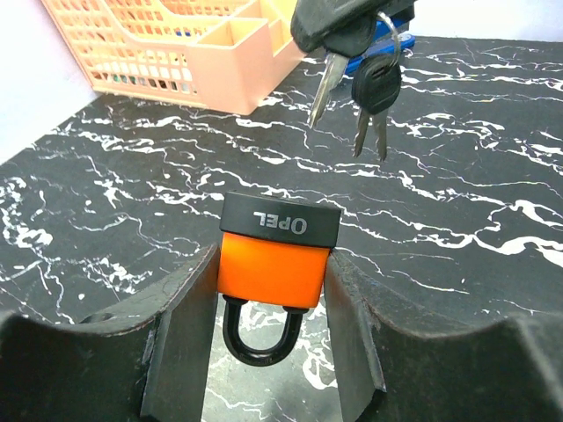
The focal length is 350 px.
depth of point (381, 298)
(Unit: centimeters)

I'd say 9.0 centimeters.

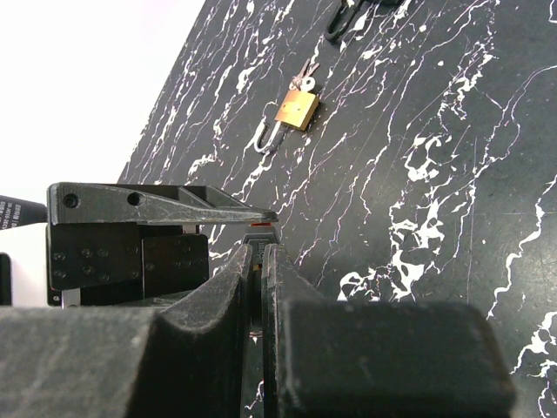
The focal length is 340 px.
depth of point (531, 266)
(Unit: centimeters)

I'd say 21.9 centimeters.

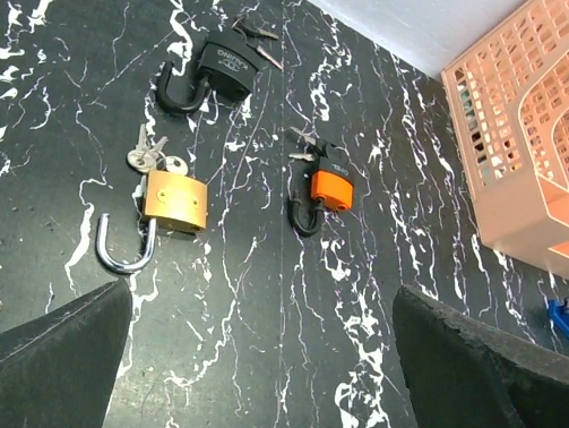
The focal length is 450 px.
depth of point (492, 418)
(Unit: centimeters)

I'd say 8.2 centimeters.

